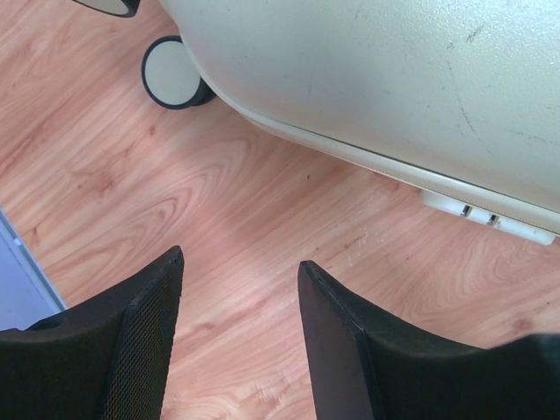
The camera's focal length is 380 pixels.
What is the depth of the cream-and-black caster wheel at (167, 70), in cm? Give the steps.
Real span ≈ 5.5 cm
Edges: (151, 44), (189, 107)
Span in the image = sqrt((189 - 151)^2 + (107 - 44)^2) = 74 px
Depth = focal length * real span / span in the image = 380 * 5.5 / 74 = 28.2 cm
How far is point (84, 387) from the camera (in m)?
0.069
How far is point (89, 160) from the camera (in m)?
0.361
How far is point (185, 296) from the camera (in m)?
0.359
